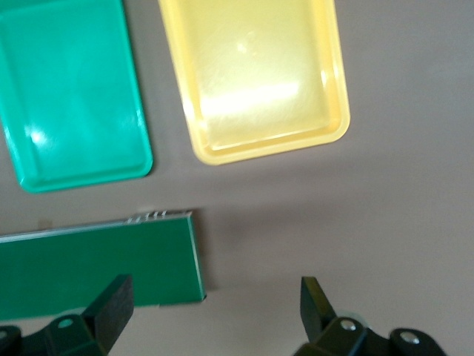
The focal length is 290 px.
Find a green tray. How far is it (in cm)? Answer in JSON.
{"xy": [71, 111], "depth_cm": 51.3}
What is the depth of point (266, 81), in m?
0.490
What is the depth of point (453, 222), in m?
0.518
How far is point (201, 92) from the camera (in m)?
0.497
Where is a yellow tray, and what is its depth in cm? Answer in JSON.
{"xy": [259, 68], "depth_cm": 48.7}
